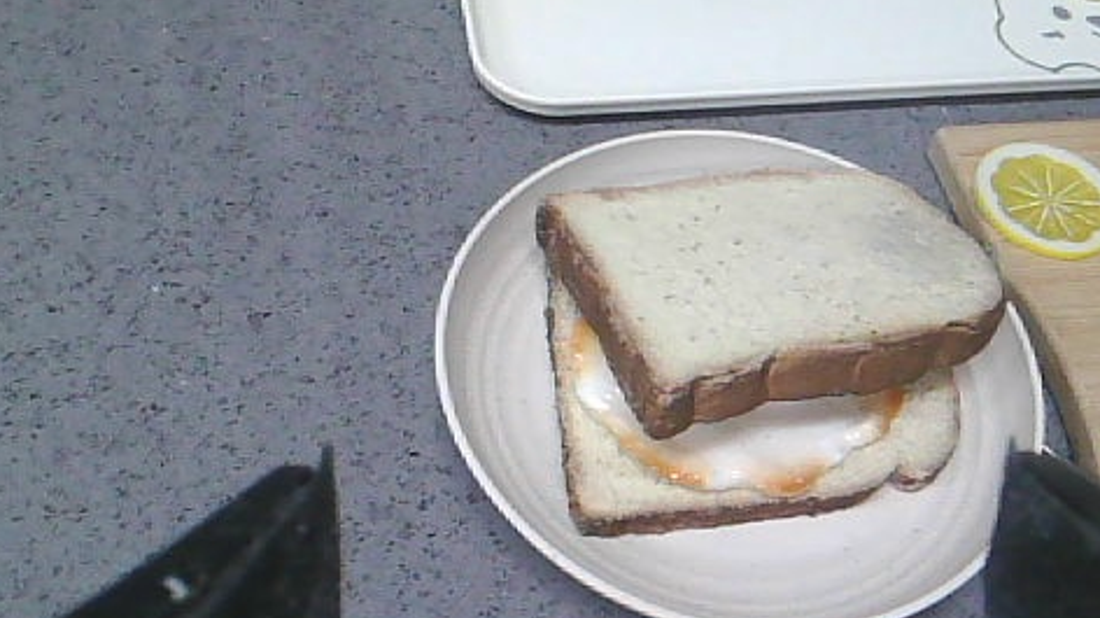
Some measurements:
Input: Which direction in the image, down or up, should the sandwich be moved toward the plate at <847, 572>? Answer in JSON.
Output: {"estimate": "down"}
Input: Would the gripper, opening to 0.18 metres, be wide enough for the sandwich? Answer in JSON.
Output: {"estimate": true}
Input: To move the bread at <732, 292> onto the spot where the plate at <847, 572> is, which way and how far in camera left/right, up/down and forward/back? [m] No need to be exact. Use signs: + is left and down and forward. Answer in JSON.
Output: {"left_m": -0.03, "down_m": 0.09, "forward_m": 0.00}
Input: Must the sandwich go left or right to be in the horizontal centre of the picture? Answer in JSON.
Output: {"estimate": "left"}
